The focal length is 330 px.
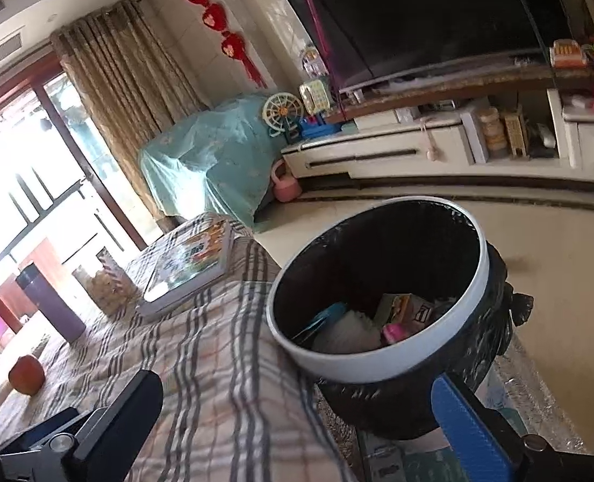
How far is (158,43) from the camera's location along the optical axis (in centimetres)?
239.0

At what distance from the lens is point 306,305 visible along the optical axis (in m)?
0.342

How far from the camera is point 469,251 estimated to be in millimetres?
265

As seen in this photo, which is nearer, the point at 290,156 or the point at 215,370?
the point at 215,370

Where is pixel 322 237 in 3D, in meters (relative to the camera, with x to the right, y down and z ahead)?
(0.028, -0.004, 0.365)

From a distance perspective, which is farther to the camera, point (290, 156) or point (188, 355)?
point (290, 156)

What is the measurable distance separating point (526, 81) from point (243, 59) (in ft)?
5.767

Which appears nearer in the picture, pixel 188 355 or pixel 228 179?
pixel 188 355

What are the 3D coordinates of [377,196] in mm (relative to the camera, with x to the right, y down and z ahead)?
(395, -224, 1602)

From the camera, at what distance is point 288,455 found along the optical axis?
0.611ft

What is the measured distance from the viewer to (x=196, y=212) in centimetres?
211.4

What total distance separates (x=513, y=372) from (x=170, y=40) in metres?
3.283

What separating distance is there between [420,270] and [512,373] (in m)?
0.261

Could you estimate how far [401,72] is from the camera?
4.351 ft

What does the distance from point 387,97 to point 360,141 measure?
0.269 meters

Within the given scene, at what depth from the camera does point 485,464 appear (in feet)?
0.197

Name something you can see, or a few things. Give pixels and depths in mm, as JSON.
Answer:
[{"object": "red fruit", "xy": [27, 374], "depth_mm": 482}, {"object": "bin", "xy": [374, 366], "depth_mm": 200}, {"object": "carton", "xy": [401, 310], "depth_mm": 312}]

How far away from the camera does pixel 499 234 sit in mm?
954
